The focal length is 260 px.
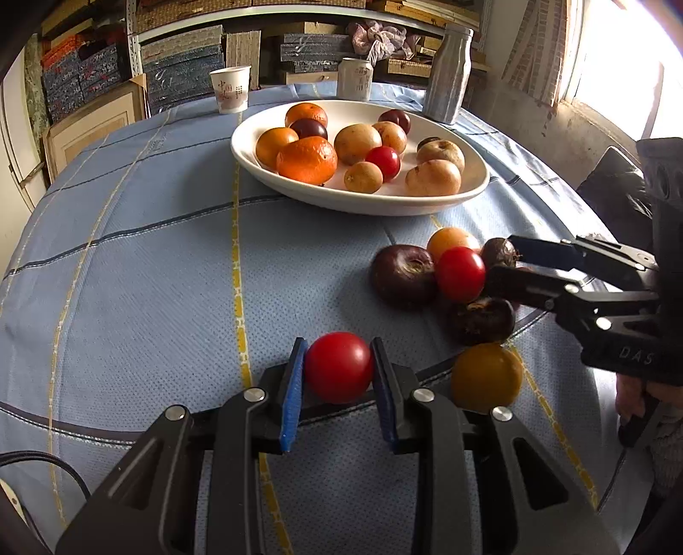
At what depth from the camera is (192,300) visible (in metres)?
0.139

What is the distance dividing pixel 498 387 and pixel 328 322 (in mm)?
92

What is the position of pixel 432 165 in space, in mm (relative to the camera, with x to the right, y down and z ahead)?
(67, -83, 166)

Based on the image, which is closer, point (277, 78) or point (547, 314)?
point (547, 314)

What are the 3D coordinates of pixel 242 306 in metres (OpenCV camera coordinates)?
(-0.054, 0.014, 0.141)

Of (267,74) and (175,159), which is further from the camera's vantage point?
(267,74)

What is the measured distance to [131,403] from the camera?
0.097 meters

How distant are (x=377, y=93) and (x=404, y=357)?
0.571 meters

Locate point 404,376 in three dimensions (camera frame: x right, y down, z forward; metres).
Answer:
(0.024, 0.035, 0.089)

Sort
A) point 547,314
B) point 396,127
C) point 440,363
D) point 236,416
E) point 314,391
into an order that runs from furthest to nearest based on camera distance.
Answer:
point 396,127, point 547,314, point 440,363, point 314,391, point 236,416

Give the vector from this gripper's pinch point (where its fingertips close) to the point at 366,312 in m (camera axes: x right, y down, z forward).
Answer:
(0.016, -0.017, 0.015)

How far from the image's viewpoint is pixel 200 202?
0.195 meters

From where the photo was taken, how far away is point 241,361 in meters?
0.122

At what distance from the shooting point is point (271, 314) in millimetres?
140

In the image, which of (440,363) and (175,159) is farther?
(175,159)

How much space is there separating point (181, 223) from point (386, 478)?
8.50 inches

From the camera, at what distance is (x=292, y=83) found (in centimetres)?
97.8

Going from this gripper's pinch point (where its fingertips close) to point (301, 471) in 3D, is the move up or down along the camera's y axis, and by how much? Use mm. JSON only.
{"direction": "down", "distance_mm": 49}

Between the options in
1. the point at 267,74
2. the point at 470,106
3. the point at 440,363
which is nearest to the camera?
the point at 440,363

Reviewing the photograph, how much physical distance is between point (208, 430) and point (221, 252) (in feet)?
0.413

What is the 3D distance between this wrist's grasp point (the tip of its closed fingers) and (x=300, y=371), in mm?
34

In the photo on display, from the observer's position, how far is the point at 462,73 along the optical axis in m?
0.314

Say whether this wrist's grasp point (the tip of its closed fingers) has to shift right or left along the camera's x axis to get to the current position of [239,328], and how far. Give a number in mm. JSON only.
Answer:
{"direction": "left", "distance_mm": 52}

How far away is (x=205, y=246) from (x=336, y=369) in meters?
0.128

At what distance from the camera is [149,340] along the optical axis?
0.395ft

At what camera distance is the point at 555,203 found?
26.4cm
